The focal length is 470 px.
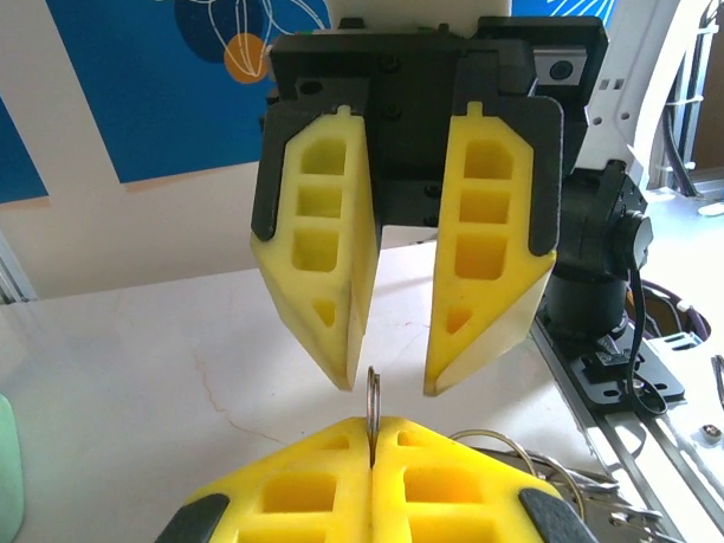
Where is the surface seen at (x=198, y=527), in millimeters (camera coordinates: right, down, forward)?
(-21, 33, 59)

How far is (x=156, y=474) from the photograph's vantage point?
351 mm

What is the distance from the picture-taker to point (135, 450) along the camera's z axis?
378mm

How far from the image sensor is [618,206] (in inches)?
12.74

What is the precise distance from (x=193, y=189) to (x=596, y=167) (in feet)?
1.785

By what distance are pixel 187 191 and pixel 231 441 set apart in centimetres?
43.1

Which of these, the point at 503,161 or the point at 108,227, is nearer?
the point at 503,161

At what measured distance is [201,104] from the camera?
0.629 meters

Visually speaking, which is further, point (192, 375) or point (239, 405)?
point (192, 375)

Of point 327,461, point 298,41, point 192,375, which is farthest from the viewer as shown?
point 192,375

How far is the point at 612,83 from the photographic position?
1.068 ft

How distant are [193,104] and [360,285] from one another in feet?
1.982

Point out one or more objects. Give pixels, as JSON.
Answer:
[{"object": "thin metal ring", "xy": [374, 401]}]

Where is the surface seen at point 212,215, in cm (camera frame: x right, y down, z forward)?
(-22.5, -8.4, 70.1)

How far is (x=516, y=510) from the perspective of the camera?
2.37 inches

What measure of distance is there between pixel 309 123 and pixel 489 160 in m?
0.046

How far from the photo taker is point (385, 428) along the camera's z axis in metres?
0.084

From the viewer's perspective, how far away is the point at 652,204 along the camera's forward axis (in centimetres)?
61.5
